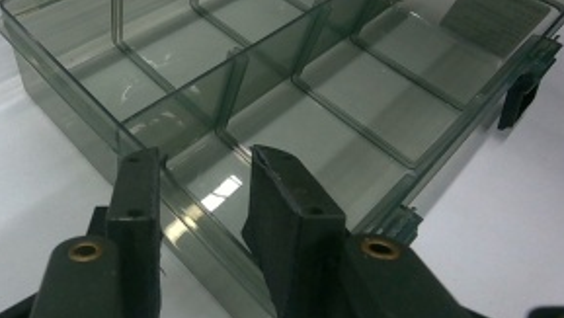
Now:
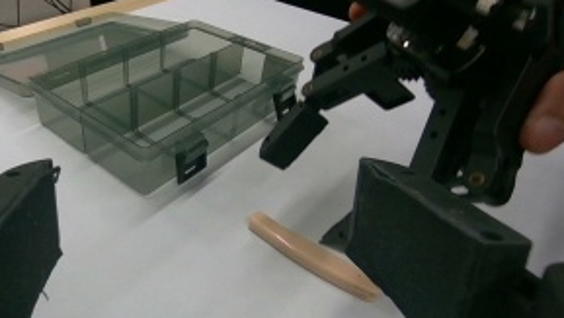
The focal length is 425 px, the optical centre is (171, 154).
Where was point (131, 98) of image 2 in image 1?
[231, 73]
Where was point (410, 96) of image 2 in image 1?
out of view
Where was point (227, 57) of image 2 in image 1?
out of view
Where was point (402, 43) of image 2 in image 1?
out of view
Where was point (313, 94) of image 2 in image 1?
moved
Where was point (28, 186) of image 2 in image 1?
on the gripper
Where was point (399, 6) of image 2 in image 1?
moved
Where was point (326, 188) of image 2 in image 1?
out of view
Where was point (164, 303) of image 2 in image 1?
out of view
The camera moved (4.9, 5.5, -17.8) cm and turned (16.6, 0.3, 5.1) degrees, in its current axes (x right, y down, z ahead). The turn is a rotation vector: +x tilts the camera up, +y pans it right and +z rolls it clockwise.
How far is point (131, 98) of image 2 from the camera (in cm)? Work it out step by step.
In image 1: (231, 73)
Lens distortion: small
With the camera's turn undone = (231, 73) rotated by (-16.6, -0.3, -5.1) degrees = (226, 192)
Shift in x = 226 - 131 = 95 px
Pixels from centre = 226 - 171 = 55 px
Depth = (focal length × move right - pixels from centre × move ahead) / shift = (425 × 4.9 - 55 × (-17.8)) / 95 = (2082.5 - (-979)) / 95 = 3061.5 / 95 = 32.2 cm
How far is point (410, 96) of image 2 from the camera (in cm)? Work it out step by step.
In image 1: out of view, so can't triangulate
Depth ≈ 22.4 cm
